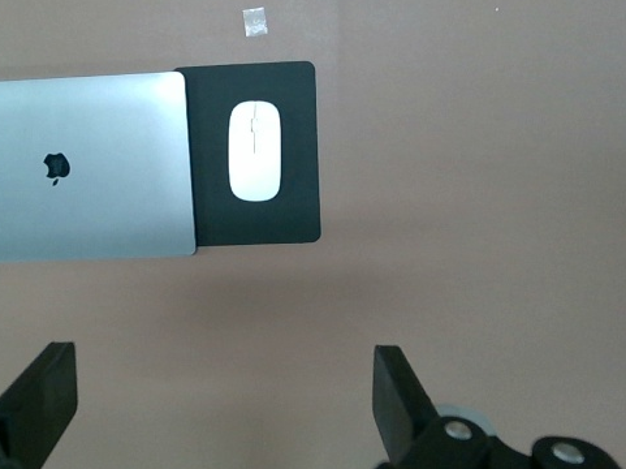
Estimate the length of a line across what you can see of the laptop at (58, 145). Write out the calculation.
Real size ≈ 20.6 cm
Endpoints: (55, 78), (64, 258)
Size in the image = √((64 − 55)² + (258 − 78)²) = 180 px
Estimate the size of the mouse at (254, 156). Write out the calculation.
Real size ≈ 11.4 cm
Endpoints: (254, 100), (254, 201)
Size in the image = 201 − 100 = 101 px
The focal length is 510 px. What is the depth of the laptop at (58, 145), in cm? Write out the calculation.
Distance = focal length × real size / size in the image = 510 × 20.6 / 180 = 58.4 cm
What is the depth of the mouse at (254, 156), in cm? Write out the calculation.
Distance = focal length × real size / size in the image = 510 × 11.4 / 101 = 57.6 cm
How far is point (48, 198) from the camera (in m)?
0.577
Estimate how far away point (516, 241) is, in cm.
57.6
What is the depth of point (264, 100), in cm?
56.7
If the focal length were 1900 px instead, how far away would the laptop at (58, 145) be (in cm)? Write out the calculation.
Distance = focal length × real size / size in the image = 1900 × 20.6 / 180 = 217.4 cm
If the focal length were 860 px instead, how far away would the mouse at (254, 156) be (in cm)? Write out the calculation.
Distance = focal length × real size / size in the image = 860 × 11.4 / 101 = 97.1 cm
